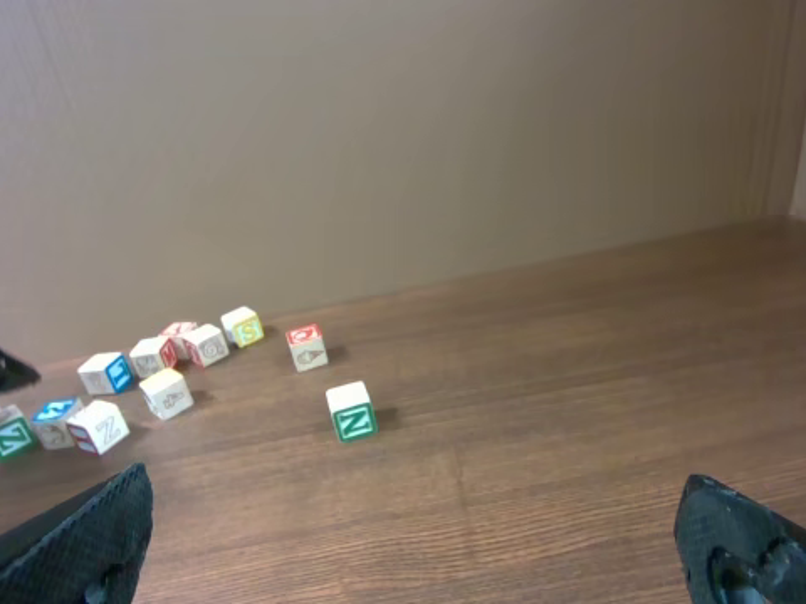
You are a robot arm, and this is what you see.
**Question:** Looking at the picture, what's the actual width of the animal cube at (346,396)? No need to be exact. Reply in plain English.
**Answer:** From the image, the width of the animal cube at (346,396) is estimated at 1 in.

